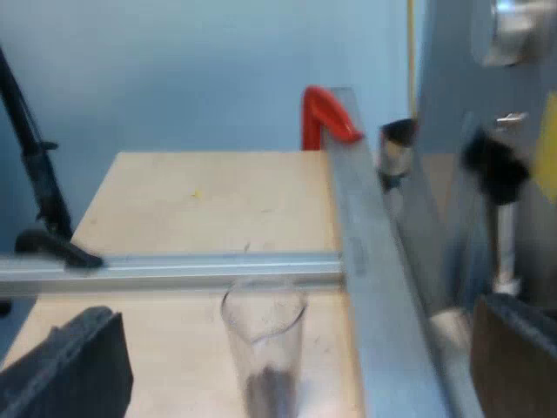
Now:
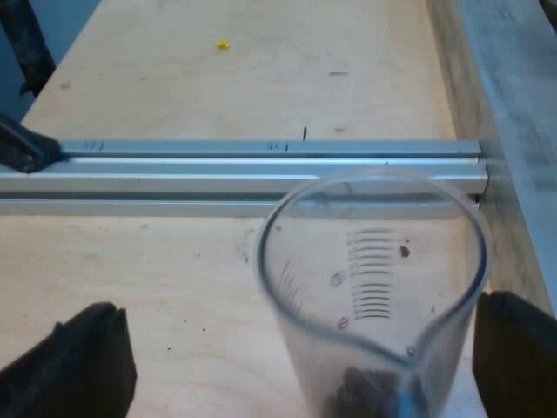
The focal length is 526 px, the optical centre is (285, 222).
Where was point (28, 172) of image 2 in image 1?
[83, 275]
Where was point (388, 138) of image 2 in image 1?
[295, 250]
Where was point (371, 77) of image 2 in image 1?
[287, 213]
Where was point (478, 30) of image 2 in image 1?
[341, 189]
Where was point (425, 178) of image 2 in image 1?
[309, 272]
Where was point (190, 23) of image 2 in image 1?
[173, 178]
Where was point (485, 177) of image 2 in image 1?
[340, 271]
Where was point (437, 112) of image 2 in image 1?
[325, 234]
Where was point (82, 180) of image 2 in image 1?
[116, 279]
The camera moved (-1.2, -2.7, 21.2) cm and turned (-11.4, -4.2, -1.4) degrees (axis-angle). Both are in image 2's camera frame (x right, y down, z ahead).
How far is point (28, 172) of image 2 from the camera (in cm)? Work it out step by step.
In image 1: (83, 275)
Lens distortion: small
Without the rotation = (83, 275) rotated by (11.4, 4.2, 1.4) degrees = (126, 166)
Disparity in x = 126 - 28 = 98 px
Pixels from centre = 126 - 285 = -159 px
Depth = (focal length * move right - pixels from centre * move ahead) / disparity = (526 * (-1.2) - (-159) * 21.2) / 98 = (-631.2 - (-3370.8)) / 98 = 2739.6 / 98 = 28.0 cm
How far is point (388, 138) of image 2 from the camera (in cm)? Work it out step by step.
In image 1: (295, 250)
Lens distortion: small
Without the rotation = (295, 250) rotated by (11.4, 4.2, 1.4) degrees = (335, 145)
Disparity in x = 335 - 388 = -53 px
Pixels from centre = 335 - 285 = 50 px
Depth = (focal length * move right - pixels from centre * move ahead) / disparity = (526 * (-1.2) - 50 * 21.2) / (-53) = (-631.2 - 1060) / (-53) = -1691.2 / (-53) = 31.9 cm
